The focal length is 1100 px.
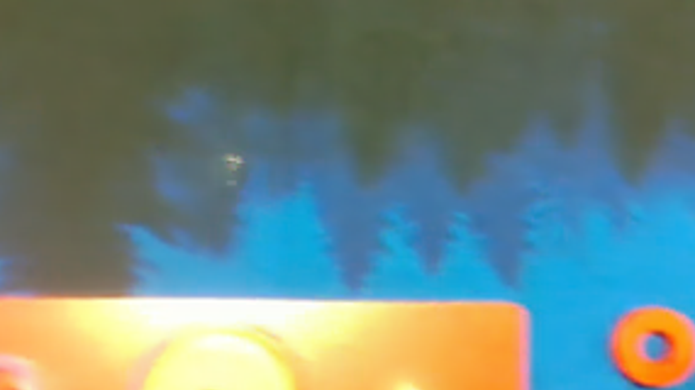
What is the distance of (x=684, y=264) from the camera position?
34.2 cm

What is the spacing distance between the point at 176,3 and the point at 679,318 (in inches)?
7.10

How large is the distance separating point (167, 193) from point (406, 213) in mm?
73

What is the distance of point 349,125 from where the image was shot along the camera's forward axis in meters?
0.339

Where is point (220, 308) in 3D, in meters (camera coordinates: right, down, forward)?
(-0.038, 0.034, 0.324)

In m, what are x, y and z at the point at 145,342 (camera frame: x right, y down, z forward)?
(-0.059, 0.043, 0.318)

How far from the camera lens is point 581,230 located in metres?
0.341

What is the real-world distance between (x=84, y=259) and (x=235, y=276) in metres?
0.045

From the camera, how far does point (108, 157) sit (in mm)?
331

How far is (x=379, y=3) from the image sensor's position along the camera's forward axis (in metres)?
0.343

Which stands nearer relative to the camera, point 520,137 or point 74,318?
point 74,318

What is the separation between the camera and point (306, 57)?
13.37 inches

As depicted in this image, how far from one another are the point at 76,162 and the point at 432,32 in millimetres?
116

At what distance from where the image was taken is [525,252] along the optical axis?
1.111 feet

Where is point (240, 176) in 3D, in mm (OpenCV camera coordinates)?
(-33, -6, 334)

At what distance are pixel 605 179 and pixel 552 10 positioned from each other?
55 millimetres

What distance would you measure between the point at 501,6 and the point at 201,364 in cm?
14.7

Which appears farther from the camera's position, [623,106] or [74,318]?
[623,106]

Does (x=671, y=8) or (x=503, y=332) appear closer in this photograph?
(x=503, y=332)

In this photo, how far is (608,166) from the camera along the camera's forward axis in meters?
0.344

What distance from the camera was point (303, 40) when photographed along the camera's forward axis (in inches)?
13.39
